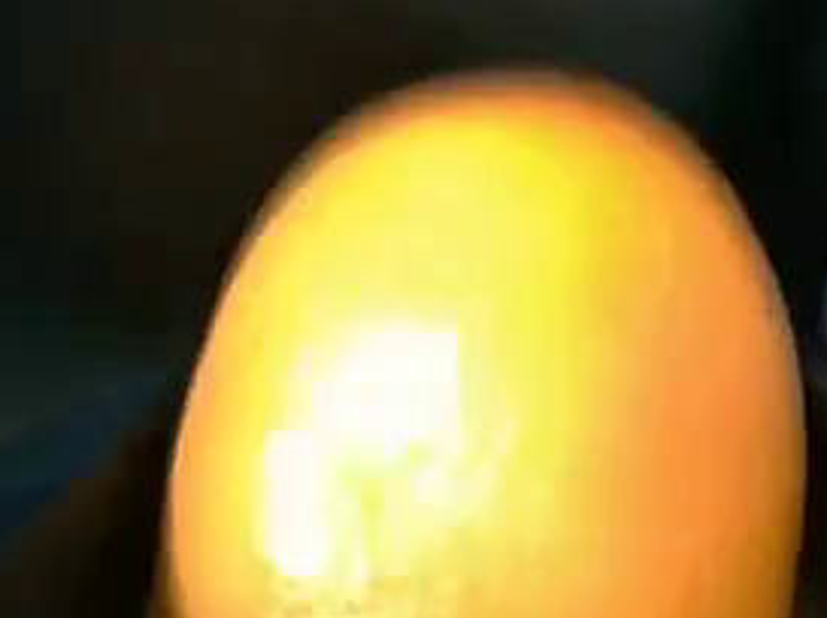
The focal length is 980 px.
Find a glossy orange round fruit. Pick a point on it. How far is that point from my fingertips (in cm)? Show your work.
Where the fingertips would meet: pixel (504, 418), depth ~ 10.9 cm
Glossy orange round fruit: pixel (480, 446), depth ~ 6.9 cm
Ahead = object depth - fingertip depth = 6.9 - 10.9 = -4.0 cm
Right of the fingertips ~ -0.6 cm
Down from the fingertips ~ -0.5 cm
Straight-line distance = sqrt(ahead**2 + right**2 + down**2) = sqrt((-4.0)**2 + (-0.6)**2 + (-0.5)**2) = 4.1 cm
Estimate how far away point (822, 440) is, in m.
0.095
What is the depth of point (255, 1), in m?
0.099
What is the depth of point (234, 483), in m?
0.073
